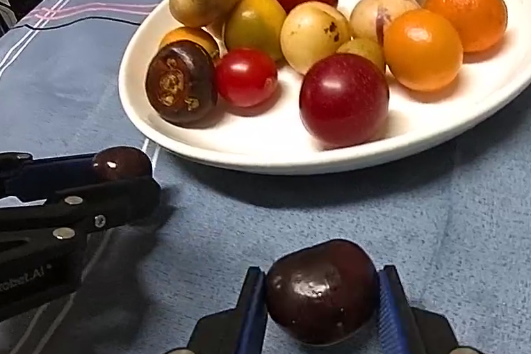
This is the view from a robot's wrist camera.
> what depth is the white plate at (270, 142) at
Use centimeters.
It's 20.4 centimeters away.
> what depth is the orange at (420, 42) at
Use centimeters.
It's 18.3 centimeters away.
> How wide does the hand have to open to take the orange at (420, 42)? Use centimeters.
Somewhere near 3.6 centimeters.
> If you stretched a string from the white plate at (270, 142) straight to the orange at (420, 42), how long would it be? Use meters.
Around 0.085 meters, point to point.
